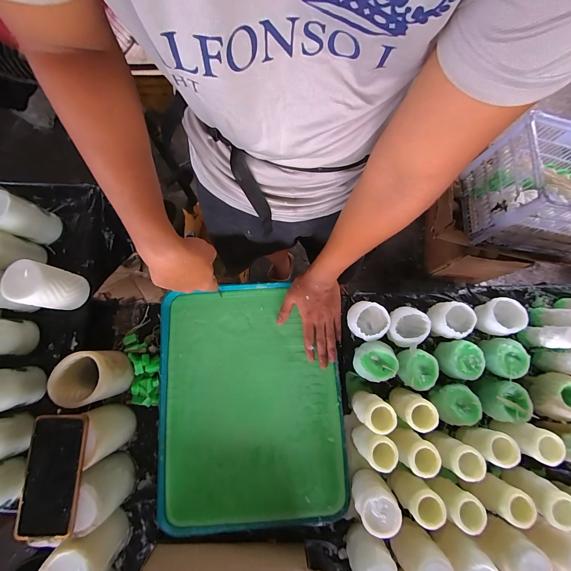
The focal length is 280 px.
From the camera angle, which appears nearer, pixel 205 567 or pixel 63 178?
pixel 205 567

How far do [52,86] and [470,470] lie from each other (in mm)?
744

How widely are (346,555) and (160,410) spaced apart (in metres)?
0.427

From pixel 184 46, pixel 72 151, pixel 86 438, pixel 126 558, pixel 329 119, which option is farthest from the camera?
pixel 72 151

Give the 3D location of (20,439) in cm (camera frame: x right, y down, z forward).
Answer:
(-42.7, 24.8, 44.7)

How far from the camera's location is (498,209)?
0.784 meters

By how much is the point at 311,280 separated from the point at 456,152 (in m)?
0.315

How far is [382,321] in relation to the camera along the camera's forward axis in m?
0.534

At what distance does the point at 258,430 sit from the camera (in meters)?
0.524

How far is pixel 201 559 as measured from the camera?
461mm

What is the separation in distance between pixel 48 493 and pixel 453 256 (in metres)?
1.249

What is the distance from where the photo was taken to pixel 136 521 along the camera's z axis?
0.498 metres

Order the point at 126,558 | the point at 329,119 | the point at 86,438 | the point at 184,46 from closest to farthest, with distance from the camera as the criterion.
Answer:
the point at 184,46 < the point at 329,119 < the point at 86,438 < the point at 126,558

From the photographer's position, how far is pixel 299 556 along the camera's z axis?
0.461 meters

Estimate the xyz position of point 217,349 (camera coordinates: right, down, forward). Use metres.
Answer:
(-0.135, 0.127, 0.547)

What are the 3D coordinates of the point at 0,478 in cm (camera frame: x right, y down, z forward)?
(-43.3, 29.3, 42.0)

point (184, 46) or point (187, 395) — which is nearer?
point (184, 46)

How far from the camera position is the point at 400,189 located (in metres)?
0.309

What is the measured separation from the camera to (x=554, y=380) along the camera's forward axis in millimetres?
514

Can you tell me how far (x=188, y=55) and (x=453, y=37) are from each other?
0.201 m

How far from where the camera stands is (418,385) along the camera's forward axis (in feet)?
1.628

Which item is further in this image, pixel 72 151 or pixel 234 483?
pixel 72 151

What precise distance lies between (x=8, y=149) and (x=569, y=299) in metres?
2.181
